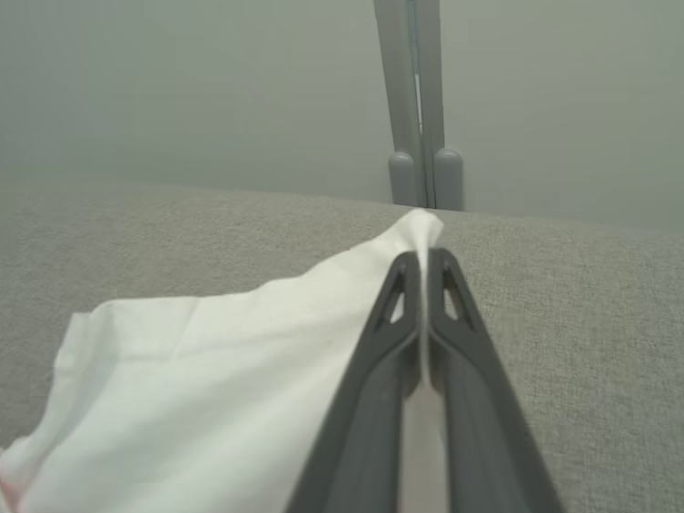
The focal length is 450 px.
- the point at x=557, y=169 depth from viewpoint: 57 cm
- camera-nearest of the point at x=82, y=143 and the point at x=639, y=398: the point at x=639, y=398
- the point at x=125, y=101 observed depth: 74 cm
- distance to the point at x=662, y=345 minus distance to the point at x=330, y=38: -35 cm
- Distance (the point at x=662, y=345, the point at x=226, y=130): 65 cm
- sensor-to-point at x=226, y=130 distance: 71 cm
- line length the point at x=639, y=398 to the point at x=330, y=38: 52 cm
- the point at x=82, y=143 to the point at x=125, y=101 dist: 16 cm
